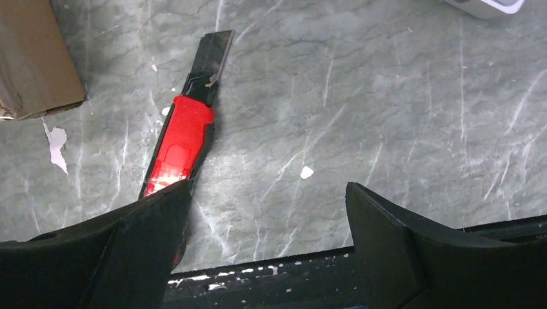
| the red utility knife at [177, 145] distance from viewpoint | 17.8cm. |
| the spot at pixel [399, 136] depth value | 20.2cm. |
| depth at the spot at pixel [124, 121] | 19.0cm. |
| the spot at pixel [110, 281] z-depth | 8.0cm. |
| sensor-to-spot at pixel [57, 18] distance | 16.7cm. |
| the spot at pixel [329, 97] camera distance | 19.0cm. |
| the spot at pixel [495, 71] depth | 18.9cm. |
